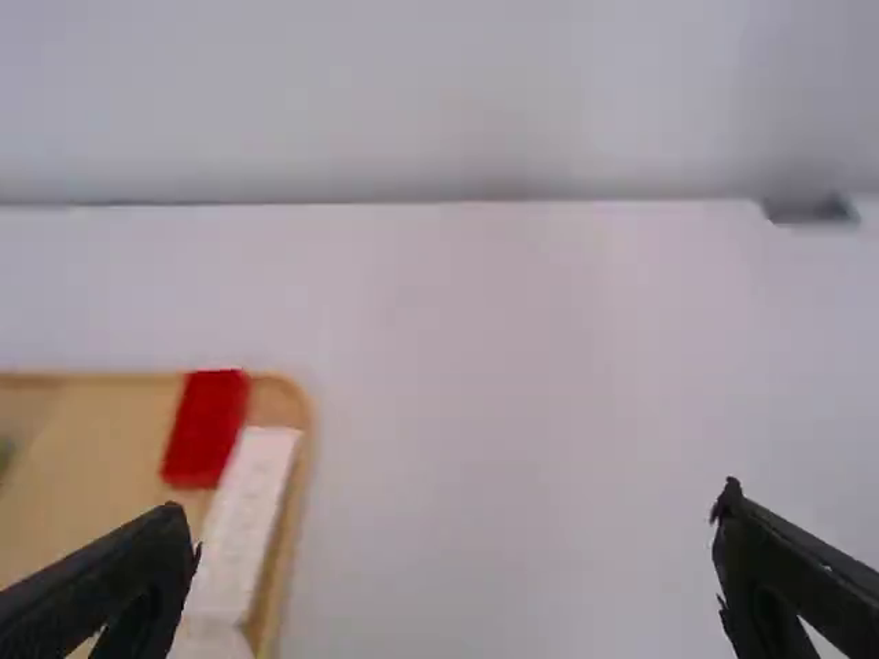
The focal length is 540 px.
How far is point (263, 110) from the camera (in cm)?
39.4
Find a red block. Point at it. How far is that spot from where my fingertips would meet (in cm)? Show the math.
Where the fingertips would meet: at (454, 529), depth ~ 9.5 cm
Red block: at (208, 430), depth ~ 29.0 cm
Forward = object depth - fingertip depth = 29.0 - 9.5 = 19.5 cm
Right of the fingertips ~ -13.3 cm
Down from the fingertips ~ 1.8 cm
Straight-line distance = sqrt(forward**2 + right**2 + down**2) = sqrt(19.5**2 + (-13.3)**2 + 1.8**2) = 23.7 cm
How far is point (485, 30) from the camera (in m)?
0.345
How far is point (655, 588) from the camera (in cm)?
25.7
